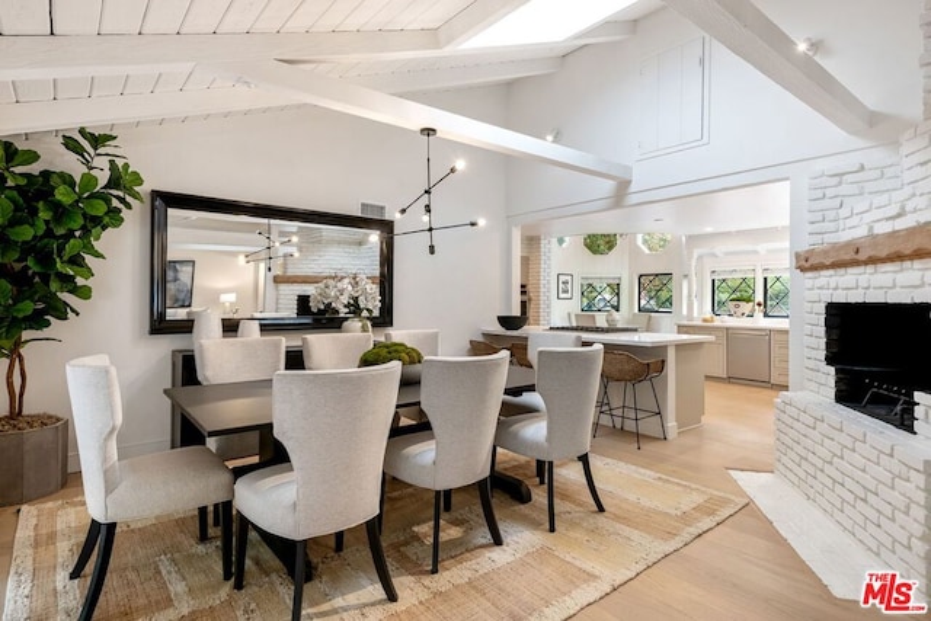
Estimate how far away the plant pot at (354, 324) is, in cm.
423.6
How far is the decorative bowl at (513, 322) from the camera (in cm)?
564.1
